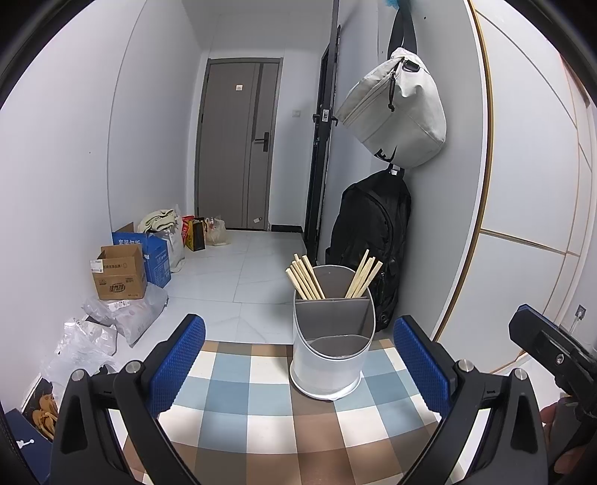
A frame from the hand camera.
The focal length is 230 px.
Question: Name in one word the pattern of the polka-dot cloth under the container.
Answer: Checked.

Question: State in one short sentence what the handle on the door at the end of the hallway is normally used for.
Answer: It is used to open and close the door.

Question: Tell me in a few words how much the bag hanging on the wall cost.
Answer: Can't tell from the photo.

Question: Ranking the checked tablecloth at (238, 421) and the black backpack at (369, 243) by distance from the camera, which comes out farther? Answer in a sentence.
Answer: Out of the checked tablecloth at (238, 421) and the black backpack at (369, 243), the one further from the camera is the black backpack.

